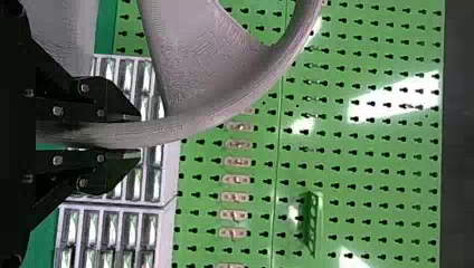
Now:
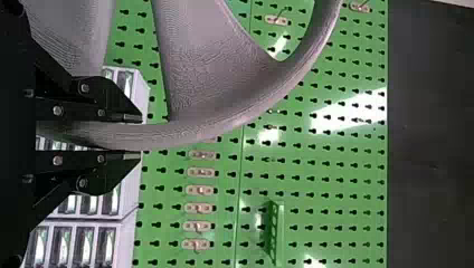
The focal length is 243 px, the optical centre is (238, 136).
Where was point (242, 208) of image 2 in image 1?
[279, 198]
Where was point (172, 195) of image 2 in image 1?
[209, 184]
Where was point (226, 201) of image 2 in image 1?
[263, 191]
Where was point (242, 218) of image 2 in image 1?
[279, 208]
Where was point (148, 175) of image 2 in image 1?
[186, 164]
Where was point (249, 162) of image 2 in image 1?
[287, 152]
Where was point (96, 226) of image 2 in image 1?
[140, 211]
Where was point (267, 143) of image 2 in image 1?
[305, 132]
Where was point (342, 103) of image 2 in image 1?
[388, 88]
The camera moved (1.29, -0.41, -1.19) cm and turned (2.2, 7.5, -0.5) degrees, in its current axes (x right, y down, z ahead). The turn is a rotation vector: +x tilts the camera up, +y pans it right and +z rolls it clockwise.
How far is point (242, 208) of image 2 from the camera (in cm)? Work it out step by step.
Match in image 1: (279, 198)
Lens distortion: small
Corrected for the turn = (279, 198) rotated by (-2.2, -7.5, 0.5) degrees = (246, 207)
Parallax in x = 246 - 242 = 4 px, too small to triangulate
Depth ≈ 69.8 cm
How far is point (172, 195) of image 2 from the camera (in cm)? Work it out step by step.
Match in image 1: (209, 184)
Lens distortion: small
Corrected for the turn = (209, 184) rotated by (-2.2, -7.5, 0.5) degrees = (175, 195)
Parallax in x = 175 - 172 = 3 px, too small to triangulate
Depth ≈ 66.8 cm
